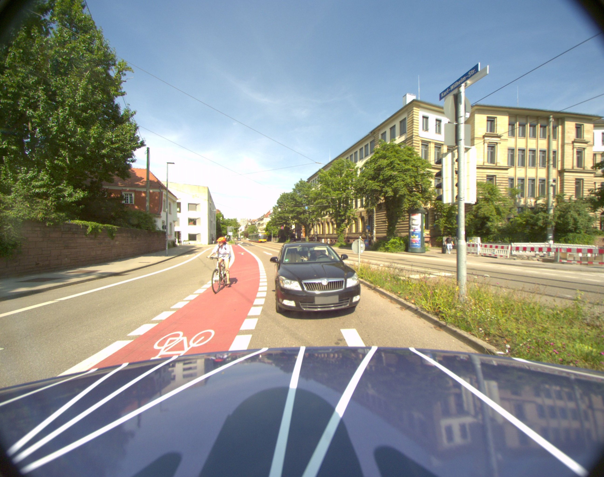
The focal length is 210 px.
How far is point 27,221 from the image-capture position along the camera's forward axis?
885 cm

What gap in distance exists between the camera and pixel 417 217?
21.1m

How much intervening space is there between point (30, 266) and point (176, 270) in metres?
5.45

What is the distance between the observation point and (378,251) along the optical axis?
81.5ft

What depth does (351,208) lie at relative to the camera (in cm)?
3898

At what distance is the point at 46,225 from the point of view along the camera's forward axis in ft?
31.5

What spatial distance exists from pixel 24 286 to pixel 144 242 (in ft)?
44.6

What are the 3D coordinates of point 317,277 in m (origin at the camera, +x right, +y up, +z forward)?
(0.29, -0.71, 4.19)

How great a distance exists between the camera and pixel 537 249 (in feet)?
47.0

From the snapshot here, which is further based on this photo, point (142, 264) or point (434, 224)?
point (434, 224)

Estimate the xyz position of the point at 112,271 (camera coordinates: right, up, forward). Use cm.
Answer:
(-1026, -163, 1142)

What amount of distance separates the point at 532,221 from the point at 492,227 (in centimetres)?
379

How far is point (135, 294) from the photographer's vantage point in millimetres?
6935

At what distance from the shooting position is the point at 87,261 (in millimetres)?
12190

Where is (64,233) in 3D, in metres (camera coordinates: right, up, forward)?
(-12.02, 0.36, 10.66)

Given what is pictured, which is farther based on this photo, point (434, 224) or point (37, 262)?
point (434, 224)

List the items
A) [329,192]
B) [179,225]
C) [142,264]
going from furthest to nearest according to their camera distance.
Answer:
[179,225], [329,192], [142,264]

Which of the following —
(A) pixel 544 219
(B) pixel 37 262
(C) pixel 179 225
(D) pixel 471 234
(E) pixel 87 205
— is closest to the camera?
(B) pixel 37 262

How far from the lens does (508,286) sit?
6.99 meters

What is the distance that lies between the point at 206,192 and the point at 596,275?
5523 centimetres

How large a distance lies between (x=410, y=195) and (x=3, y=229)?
26.5 m

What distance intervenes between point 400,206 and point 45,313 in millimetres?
24315

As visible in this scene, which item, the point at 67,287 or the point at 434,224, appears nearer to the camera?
the point at 67,287
